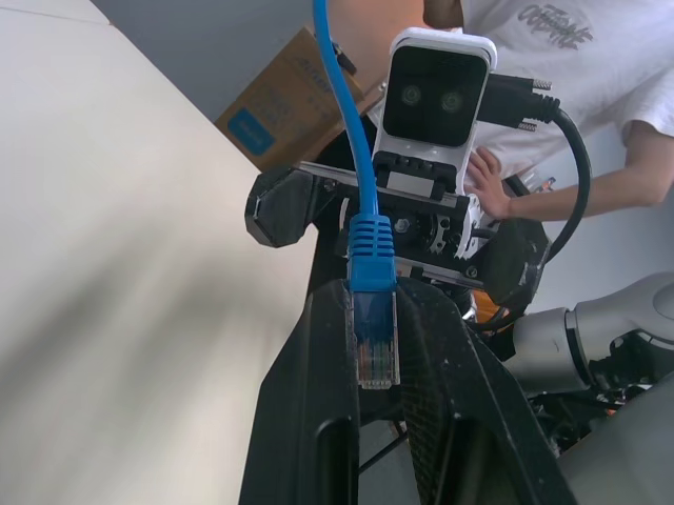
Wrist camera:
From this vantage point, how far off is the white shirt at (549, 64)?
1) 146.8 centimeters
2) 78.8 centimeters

2)

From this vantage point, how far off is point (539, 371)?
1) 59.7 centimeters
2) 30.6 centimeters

2)

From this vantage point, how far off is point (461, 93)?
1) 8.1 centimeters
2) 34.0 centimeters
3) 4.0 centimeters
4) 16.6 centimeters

4)

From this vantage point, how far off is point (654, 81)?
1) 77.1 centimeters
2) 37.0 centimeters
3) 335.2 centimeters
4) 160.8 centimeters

1)

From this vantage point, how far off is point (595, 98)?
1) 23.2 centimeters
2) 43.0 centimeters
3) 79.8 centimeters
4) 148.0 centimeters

3)

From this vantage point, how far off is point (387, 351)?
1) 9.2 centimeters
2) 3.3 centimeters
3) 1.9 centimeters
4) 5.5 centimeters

1)

